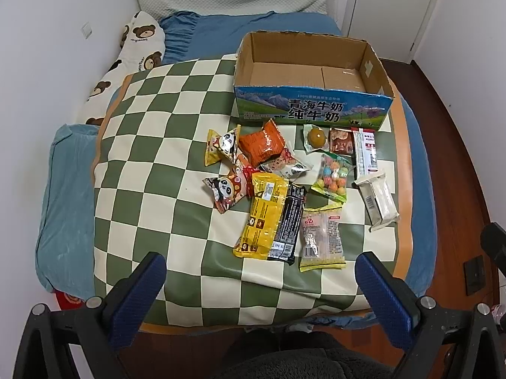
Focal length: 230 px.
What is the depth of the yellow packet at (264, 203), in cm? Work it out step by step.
Real size ≈ 15.9 cm
Endpoints: (250, 257), (272, 174)
Apparent size = √((272 - 250)² + (257 - 174)²) = 86 px
Depth = focal length × real size / apparent size = 230 × 15.9 / 86 = 42.5 cm
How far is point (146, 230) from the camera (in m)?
0.415
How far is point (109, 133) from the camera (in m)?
0.515
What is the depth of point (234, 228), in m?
0.432
